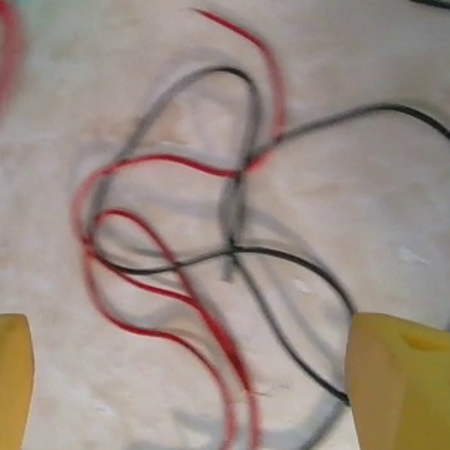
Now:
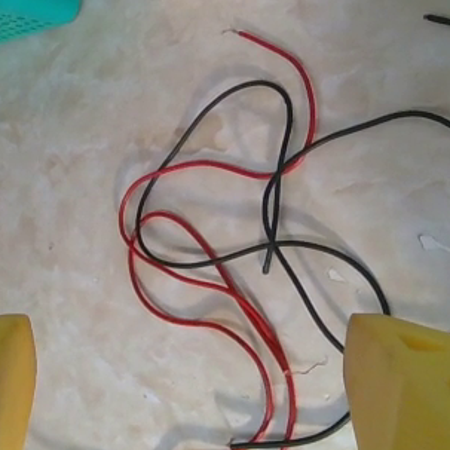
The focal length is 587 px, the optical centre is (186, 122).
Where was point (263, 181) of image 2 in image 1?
[226, 179]
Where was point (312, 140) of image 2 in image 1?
[279, 134]
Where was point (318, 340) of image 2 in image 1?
[282, 358]
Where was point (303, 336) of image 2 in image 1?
[267, 352]
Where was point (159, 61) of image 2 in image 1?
[116, 43]
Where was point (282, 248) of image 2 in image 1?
[245, 255]
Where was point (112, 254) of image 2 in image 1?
[67, 254]
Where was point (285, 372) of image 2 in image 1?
[247, 390]
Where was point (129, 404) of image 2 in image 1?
[85, 417]
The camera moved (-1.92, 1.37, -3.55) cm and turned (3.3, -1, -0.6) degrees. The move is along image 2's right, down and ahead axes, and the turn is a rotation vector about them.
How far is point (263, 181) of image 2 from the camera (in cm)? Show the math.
Same point in image 1: (226, 179)
Lens distortion: small
Without the rotation = (226, 179) rotated by (-3.3, 1, 0.6) degrees = (236, 214)
Shift in y = 214 - 181 = 33 px
Pixels from centre = 214 - 122 = 92 px
Depth = (focal length × move down - pixels from centre × move ahead) / shift = (587 × 1.37 - 92 × (-3.55)) / 33 = (804.19 - (-326.6)) / 33 = 1130.79 / 33 = 34.3 cm
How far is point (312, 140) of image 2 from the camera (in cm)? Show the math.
Same point in image 1: (279, 134)
Lens distortion: small
Without the rotation = (279, 134) rotated by (-3.3, 1, 0.6) degrees = (290, 169)
Shift in y = 169 - 140 = 29 px
Pixels from centre = 169 - 122 = 47 px
Depth = (focal length × move down - pixels from centre × move ahead) / shift = (587 × 1.37 - 47 × (-3.55)) / 29 = (804.19 - (-166.85)) / 29 = 971.04 / 29 = 33.5 cm
